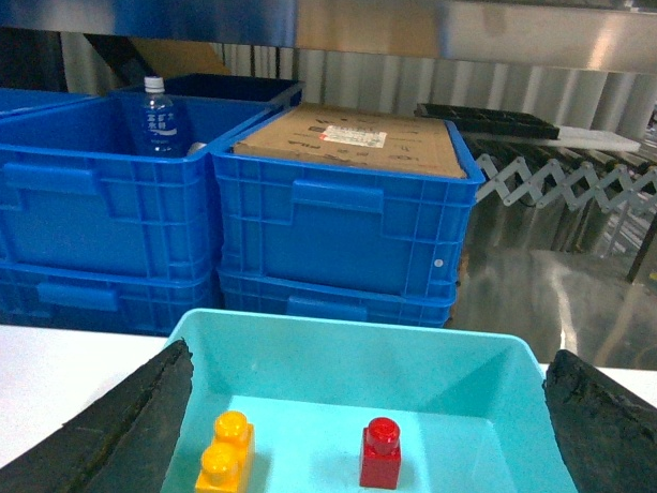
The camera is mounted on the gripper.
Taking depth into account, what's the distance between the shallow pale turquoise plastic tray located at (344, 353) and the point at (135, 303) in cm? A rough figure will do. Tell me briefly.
Best guess: 30 centimetres.
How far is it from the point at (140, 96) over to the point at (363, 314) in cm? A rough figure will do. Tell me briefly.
About 64 centimetres apart.
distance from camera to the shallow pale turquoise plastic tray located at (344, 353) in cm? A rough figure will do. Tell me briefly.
Approximately 41 centimetres.
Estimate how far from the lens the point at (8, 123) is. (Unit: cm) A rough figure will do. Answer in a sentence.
I'd say 59 centimetres.
